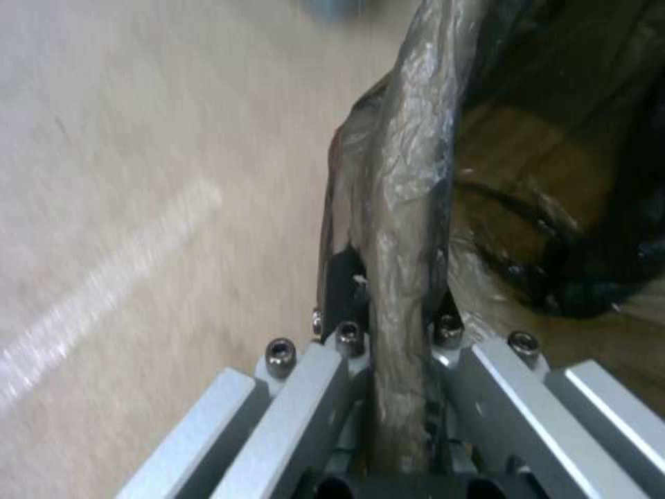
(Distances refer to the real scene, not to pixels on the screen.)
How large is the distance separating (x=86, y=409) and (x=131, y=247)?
14.4 centimetres

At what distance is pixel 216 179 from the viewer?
1.553 feet

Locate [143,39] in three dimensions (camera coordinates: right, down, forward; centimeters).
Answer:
(-31.4, -26.9, 55.9)

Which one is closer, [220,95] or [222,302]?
[222,302]

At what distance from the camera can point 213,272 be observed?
1.381 feet

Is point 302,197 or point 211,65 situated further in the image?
point 211,65

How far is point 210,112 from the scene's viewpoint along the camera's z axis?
20.38 inches

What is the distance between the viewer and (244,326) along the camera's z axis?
0.400m

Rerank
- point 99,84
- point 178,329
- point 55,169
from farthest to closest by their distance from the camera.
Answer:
point 99,84 > point 55,169 > point 178,329

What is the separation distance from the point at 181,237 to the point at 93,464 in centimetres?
20.1

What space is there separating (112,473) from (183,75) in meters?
0.430

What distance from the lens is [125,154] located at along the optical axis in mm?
468

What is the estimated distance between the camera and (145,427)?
0.345 m

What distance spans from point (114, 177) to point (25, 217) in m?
0.102

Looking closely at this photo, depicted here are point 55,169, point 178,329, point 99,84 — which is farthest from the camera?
point 99,84

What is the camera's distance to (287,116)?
537mm

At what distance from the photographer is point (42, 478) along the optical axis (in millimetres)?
318

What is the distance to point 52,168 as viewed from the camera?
444mm

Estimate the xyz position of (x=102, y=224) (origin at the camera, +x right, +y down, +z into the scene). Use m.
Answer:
(-0.288, -0.030, 0.423)

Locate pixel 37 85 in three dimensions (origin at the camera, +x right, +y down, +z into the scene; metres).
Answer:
(-0.430, -0.187, 0.492)

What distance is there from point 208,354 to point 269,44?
41.9 cm

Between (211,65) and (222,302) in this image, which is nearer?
(222,302)

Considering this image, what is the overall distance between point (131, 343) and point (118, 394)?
1.65 inches
